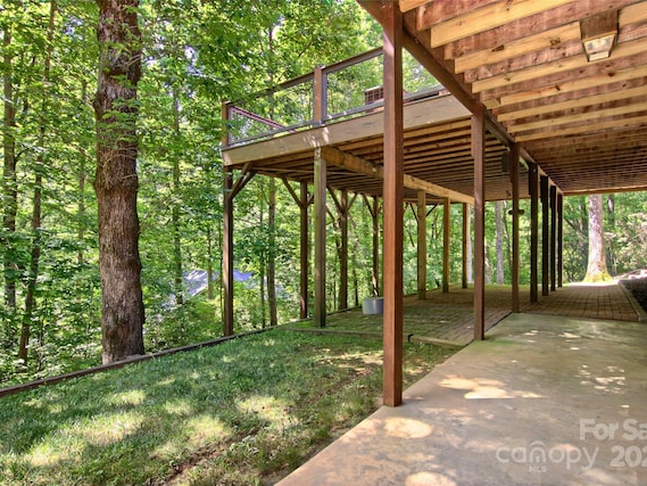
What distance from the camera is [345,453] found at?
164 cm

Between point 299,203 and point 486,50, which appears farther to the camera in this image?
point 299,203

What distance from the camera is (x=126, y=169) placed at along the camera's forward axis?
484 cm

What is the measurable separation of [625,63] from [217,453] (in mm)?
4266

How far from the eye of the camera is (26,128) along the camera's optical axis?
5.53 meters

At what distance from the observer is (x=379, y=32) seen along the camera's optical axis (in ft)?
45.0

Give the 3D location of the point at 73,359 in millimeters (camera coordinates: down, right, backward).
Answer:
(2419, -5210, -7441)

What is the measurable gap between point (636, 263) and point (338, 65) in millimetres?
21424

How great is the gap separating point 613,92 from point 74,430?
5417mm

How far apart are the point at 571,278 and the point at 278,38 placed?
65.6 feet

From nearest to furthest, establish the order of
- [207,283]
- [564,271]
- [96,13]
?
[96,13] → [207,283] → [564,271]

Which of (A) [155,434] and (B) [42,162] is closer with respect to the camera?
(A) [155,434]

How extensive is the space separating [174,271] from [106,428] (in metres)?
7.53

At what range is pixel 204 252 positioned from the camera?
10843 millimetres

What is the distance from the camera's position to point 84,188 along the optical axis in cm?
833

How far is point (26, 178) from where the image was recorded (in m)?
6.42

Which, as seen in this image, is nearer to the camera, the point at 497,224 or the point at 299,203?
the point at 299,203

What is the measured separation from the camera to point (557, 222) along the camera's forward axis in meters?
10.1

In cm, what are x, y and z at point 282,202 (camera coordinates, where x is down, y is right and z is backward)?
(-141, -140, -1206)

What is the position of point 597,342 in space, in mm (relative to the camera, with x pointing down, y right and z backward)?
(1015, 2814, -3507)

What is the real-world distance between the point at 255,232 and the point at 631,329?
8066 mm

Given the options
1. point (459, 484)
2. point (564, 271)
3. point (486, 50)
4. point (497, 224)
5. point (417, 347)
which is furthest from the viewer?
point (564, 271)

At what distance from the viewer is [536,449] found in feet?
5.29
